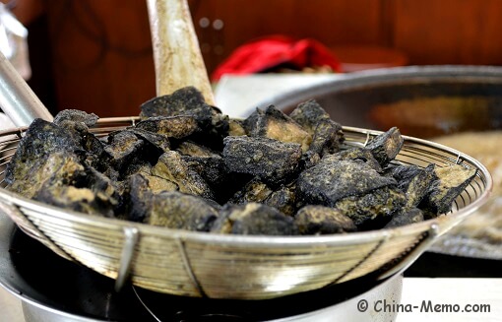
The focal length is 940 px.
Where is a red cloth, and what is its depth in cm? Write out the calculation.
Pixel: (276, 56)
Opposite edges: (217, 67), (329, 51)
Apparent size = sqrt((329 - 217)^2 + (67 - 51)^2) = 113 px
Real size: about 14.4 cm
Depth = focal length * real size / apparent size = 940 * 14.4 / 113 = 119.8 cm
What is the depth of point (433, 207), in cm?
46.5
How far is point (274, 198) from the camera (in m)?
0.47
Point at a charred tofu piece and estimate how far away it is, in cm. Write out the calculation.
Pixel: (338, 181)
Opposite edges: (297, 185), (393, 178)
Apparent size = sqrt((393 - 297)^2 + (185 - 178)^2) = 96 px
Real size: about 4.7 cm
Depth = focal length * real size / apparent size = 940 * 4.7 / 96 = 46.0 cm
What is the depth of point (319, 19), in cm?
159.0
